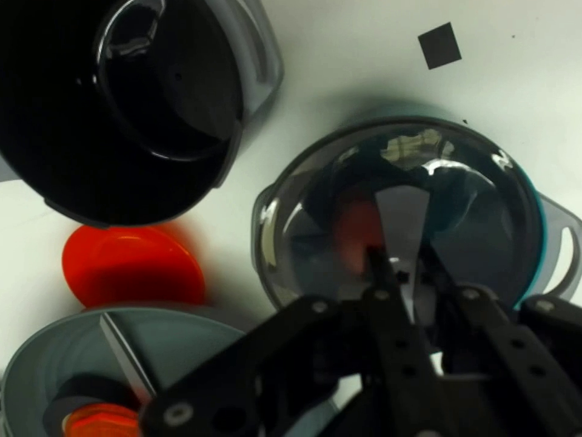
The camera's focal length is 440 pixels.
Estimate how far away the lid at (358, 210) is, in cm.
17.4
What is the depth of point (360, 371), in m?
0.12
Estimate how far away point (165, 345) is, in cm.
31.1
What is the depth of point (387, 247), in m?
0.17
